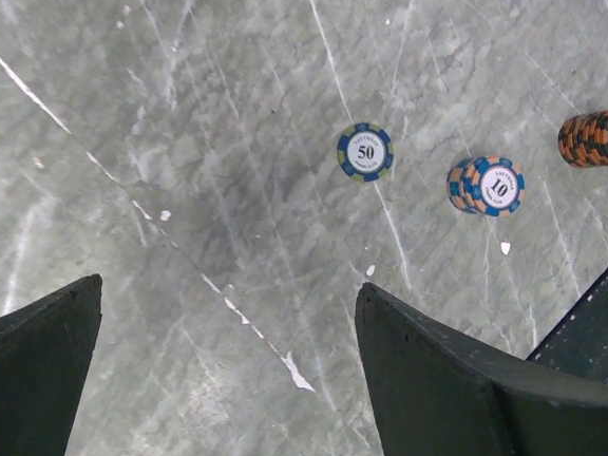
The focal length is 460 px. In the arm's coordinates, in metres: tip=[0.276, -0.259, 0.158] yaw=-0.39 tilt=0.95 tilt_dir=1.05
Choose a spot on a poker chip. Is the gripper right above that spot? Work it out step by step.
Poker chip: at (363, 145)
Going straight down, the gripper lands at: (195, 273)
Gap right in the image ≈ 0.111 m
Gap up in the image ≈ 0.087 m
Image right, in the arm's axes = (cos(yaw), sin(yaw)) = (cos(-0.39), sin(-0.39)) = (0.925, -0.380)
Image up, in the arm's axes = (-sin(yaw), cos(yaw)) = (0.380, 0.925)
Move = gap right · image right + gap up · image up = 0.111 · (0.925, -0.380) + 0.087 · (0.380, 0.925) = (0.136, 0.038) m
Target = tip + move = (0.276, -0.259) + (0.136, 0.038) = (0.412, -0.221) m
Distance to move = √(0.136² + 0.038²) = 0.141 m
Lined up (within 0.02 m)? 0.141 ≥ 0.02, so no
